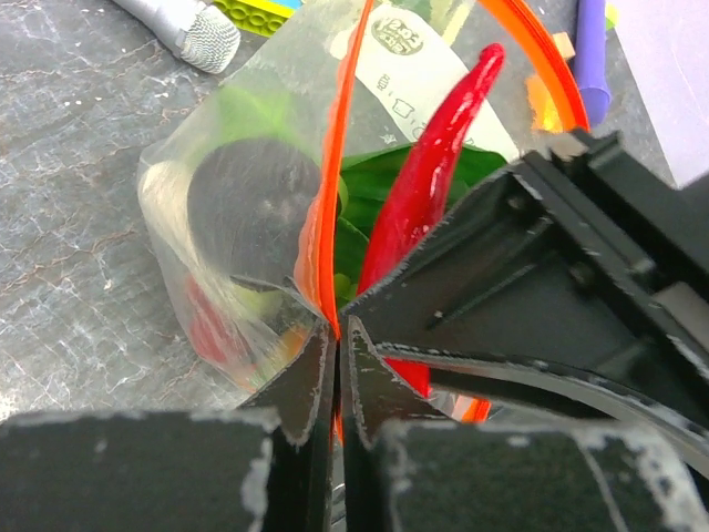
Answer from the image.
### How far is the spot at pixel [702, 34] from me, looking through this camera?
632 millimeters

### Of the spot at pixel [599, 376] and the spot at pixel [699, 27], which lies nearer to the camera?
the spot at pixel [599, 376]

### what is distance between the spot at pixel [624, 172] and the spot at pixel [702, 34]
695 millimeters

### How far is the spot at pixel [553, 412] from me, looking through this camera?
144 millimeters

